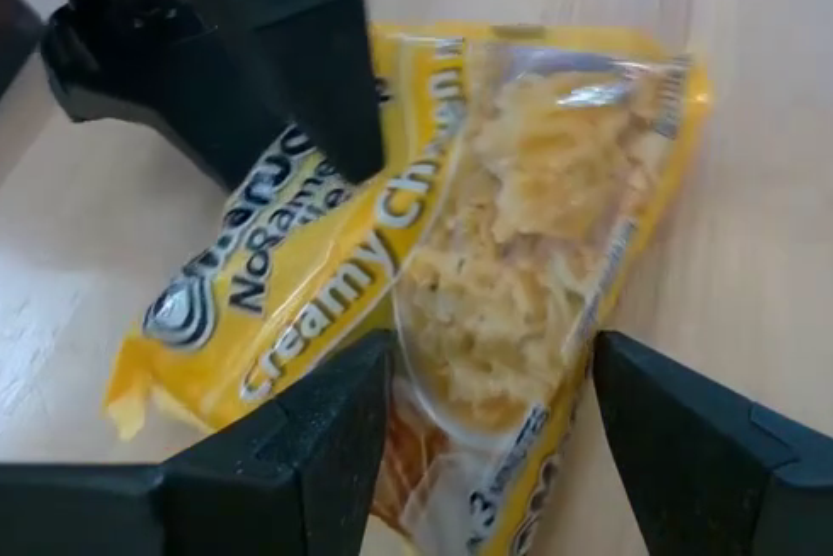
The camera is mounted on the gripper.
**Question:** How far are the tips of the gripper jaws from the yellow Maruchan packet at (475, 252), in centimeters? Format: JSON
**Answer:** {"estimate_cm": 2.0}

